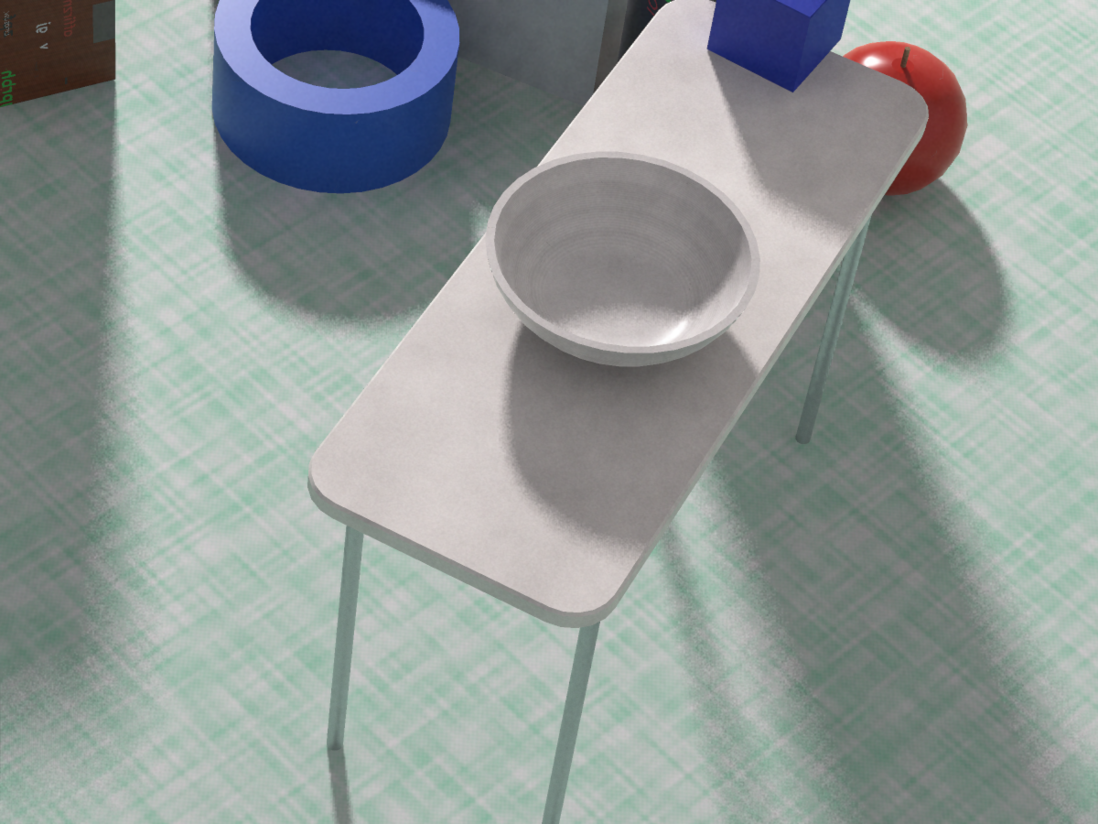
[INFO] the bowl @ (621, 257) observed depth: 103.7 cm
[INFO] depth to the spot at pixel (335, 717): 109.3 cm
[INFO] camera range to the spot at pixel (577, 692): 100.9 cm
